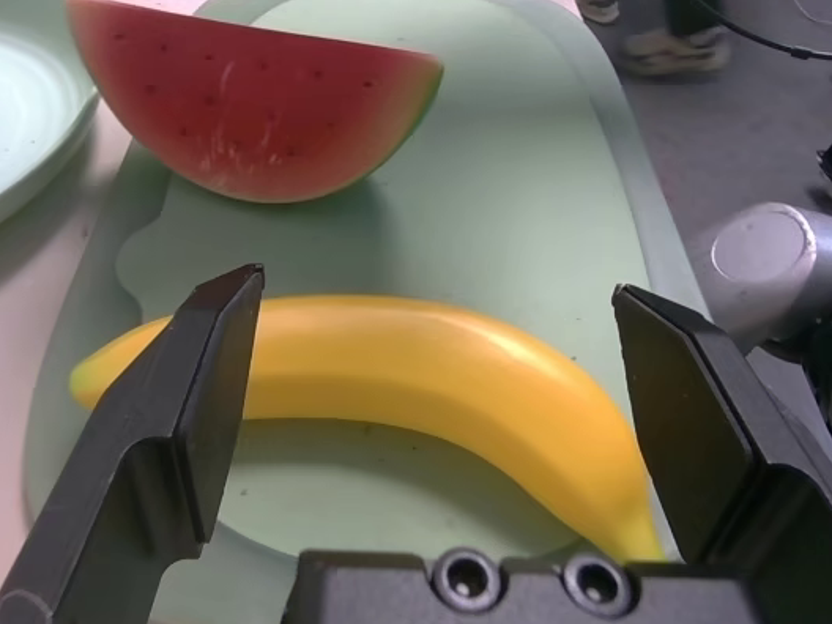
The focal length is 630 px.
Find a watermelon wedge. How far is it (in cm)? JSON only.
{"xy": [267, 115], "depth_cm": 19.0}
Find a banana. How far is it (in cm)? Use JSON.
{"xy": [448, 372], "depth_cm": 15.0}
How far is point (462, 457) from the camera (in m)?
0.174
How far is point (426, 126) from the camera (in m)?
0.273
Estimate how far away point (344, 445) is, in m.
0.176
